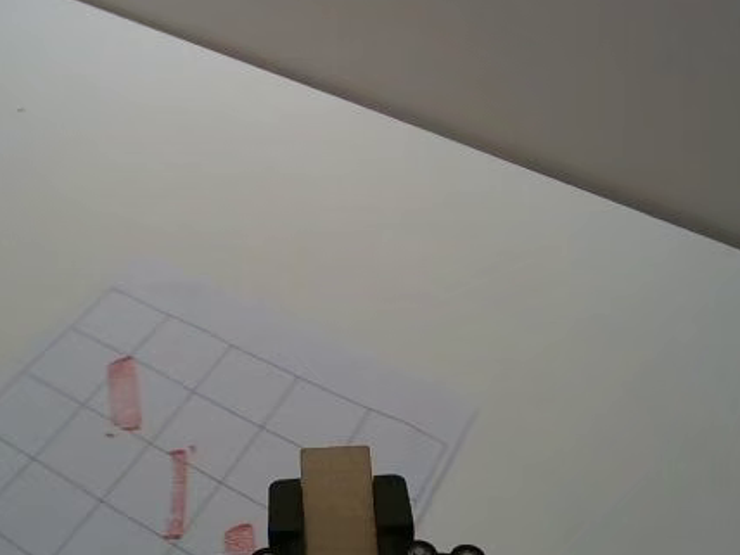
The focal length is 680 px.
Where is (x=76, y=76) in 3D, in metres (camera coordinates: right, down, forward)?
(-0.210, -0.143, 0.480)

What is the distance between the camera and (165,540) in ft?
0.878

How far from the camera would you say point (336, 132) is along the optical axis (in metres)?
0.452

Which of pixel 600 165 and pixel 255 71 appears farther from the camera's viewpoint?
pixel 255 71

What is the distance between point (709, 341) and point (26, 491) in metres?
0.334

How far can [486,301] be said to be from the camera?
0.366 m

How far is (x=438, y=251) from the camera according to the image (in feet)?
1.272

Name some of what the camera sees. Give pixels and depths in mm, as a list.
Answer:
- stamp [339,540]: 156 mm
- paper [30,550]: 259 mm

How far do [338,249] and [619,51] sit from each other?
181 millimetres

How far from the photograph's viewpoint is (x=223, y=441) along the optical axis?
30.1 centimetres

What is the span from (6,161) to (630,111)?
37.3 cm

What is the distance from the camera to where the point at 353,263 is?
1.243 ft

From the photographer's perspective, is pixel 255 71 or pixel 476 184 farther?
pixel 255 71

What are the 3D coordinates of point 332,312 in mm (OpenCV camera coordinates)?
(-20, 18, 355)

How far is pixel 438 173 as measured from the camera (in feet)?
1.409

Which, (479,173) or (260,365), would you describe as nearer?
(260,365)

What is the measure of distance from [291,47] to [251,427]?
28.9 cm

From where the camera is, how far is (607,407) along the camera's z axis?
328mm
